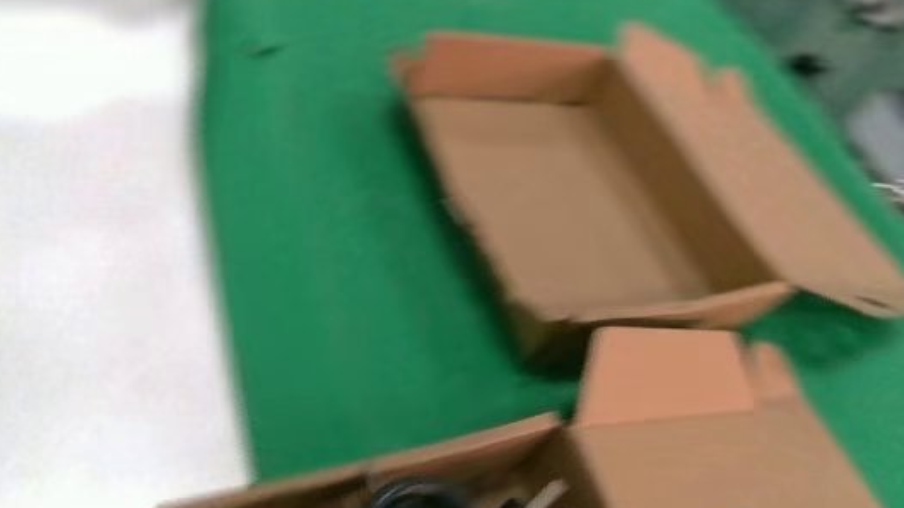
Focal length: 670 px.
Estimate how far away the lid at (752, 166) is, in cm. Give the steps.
True size: about 31.1 cm
Opposite edges: (632, 26), (879, 315)
Size in pixels = sqrt((879 - 632)^2 + (315 - 26)^2) = 380 px
Distance = focal length * true size / size in pixels = 670 * 31.1 / 380 = 54.8 cm
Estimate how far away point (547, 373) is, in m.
0.397
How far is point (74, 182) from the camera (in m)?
0.380
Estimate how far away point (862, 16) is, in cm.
345.1
